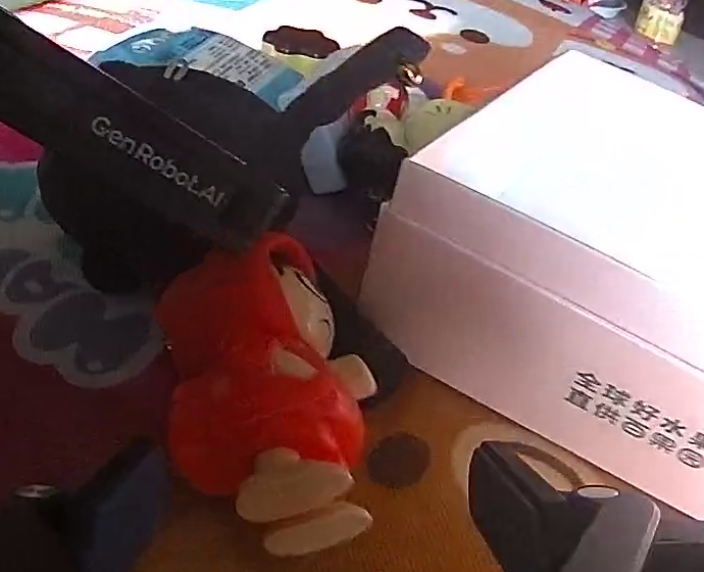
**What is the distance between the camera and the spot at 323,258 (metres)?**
Around 0.298 m.

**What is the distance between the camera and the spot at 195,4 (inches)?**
Around 20.1 in.

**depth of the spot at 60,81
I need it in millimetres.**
Around 147 mm.

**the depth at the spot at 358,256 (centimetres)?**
Around 30.2 cm.

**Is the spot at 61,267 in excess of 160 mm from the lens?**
Yes.

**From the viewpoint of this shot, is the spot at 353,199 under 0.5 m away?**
Yes.

